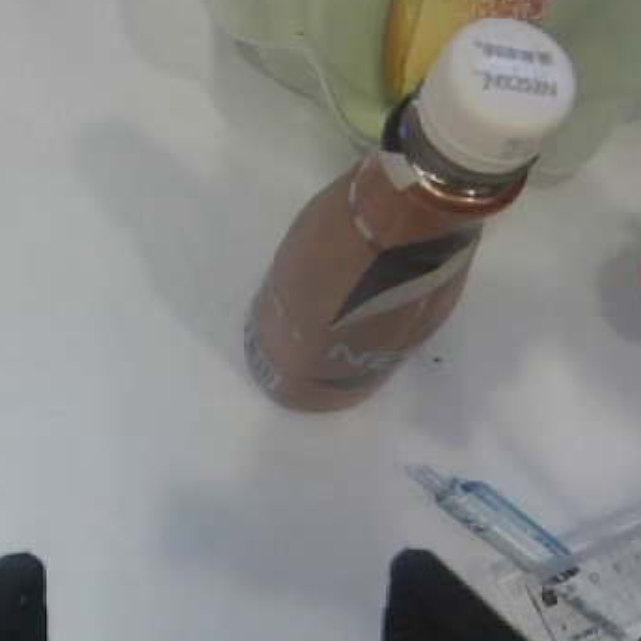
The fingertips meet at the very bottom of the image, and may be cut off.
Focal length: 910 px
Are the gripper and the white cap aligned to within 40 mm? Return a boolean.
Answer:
false
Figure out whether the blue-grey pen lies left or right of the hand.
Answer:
right
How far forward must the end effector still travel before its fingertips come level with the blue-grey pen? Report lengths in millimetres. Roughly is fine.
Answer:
196 mm
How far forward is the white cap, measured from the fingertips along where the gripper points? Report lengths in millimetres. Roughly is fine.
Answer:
110 mm
